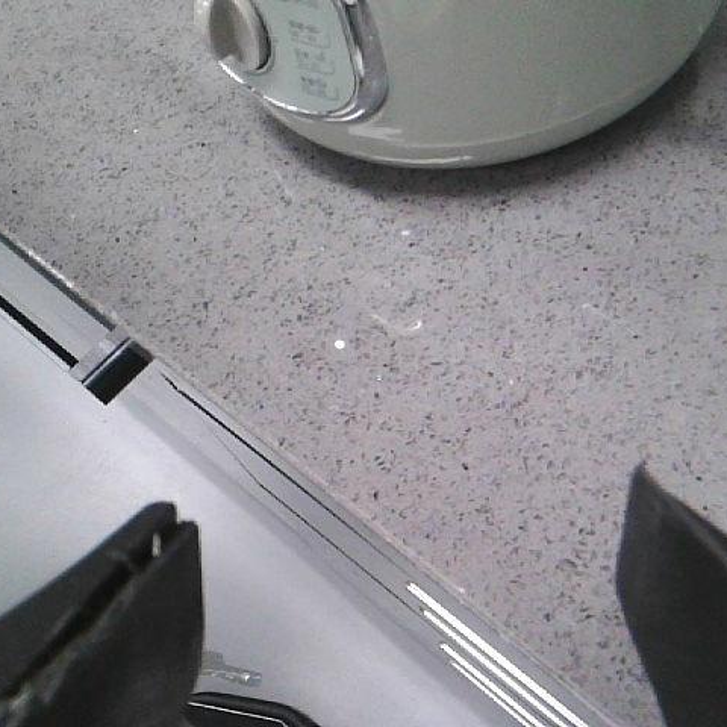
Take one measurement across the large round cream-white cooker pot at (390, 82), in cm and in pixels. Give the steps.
Actual span ≈ 18.2 cm
Opposite edges: (238, 83), (662, 83)
Span in pixels = 662 - 238 = 424 px
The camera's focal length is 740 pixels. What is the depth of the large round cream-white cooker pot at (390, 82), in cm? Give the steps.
Depth = focal length · actual span / span in pixels = 740 · 18.2 / 424 = 31.8 cm
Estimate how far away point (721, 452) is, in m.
0.267
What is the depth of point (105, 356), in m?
0.341
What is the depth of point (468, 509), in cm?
26.9
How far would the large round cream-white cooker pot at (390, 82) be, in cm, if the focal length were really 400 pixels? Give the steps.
Depth = focal length · actual span / span in pixels = 400 · 18.2 / 424 = 17.2 cm
